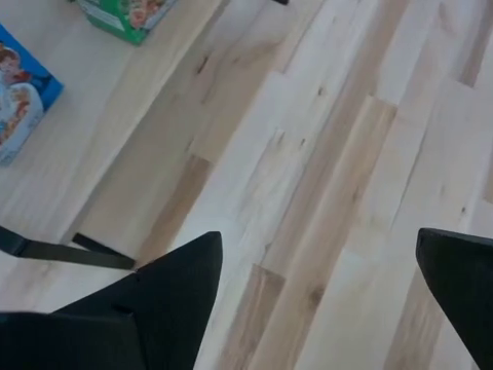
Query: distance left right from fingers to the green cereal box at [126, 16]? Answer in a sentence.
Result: To be in line with the green cereal box at [126, 16], the fingertips should slide 12.4 centimetres to the left.
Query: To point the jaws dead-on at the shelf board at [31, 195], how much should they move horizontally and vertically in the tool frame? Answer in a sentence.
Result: Aligning the claw with the shelf board at [31, 195] in the end effector's frame takes 18.2 centimetres to the left and 2.4 centimetres down.
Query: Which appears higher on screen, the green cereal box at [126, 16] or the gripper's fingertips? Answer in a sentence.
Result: The green cereal box at [126, 16] is higher in the shot.
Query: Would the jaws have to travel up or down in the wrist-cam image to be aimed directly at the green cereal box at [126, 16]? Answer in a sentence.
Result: For pointing at the green cereal box at [126, 16], the required shift in the wrist image is up.
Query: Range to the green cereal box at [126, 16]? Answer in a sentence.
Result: From where the picture was taken, the green cereal box at [126, 16] is about 23.0 centimetres away.
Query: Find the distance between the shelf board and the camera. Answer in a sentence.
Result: The shelf board lies at roughly 21.9 centimetres from the camera.
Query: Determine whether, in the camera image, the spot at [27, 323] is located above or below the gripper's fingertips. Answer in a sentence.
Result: The spot at [27, 323] appears below the gripper's fingertips in the camera image.
